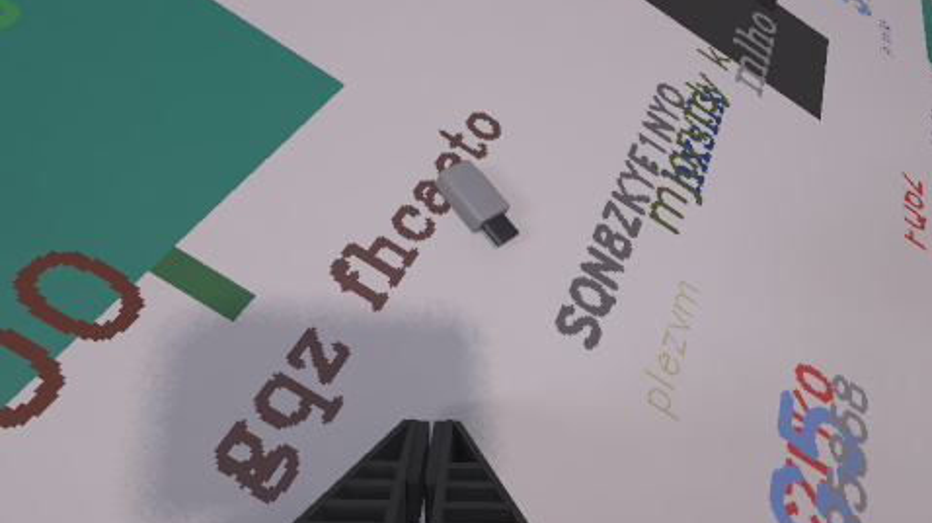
Point (541, 266): how far above or below the gripper axis, as the wrist camera sees it?
A) down by 0.02 metres
B) up by 0.02 metres
B
lateral offset of point (833, 321) from the gripper fingers?
A) left by 0.13 metres
B) right by 0.13 metres
B
How far ahead along the tool axis is the plug from the TCP? Roughly is fine.
0.05 metres
What lateral offset separates point (203, 274) from the gripper's fingertips?
A) left by 0.05 metres
B) right by 0.05 metres
A
pointing line of jaws within 0.02 metres of the plug
A) No
B) Yes
A
Forward distance along the gripper's pointing direction, fingertips to point (541, 266)?
A) 0.05 metres
B) 0.03 metres
A
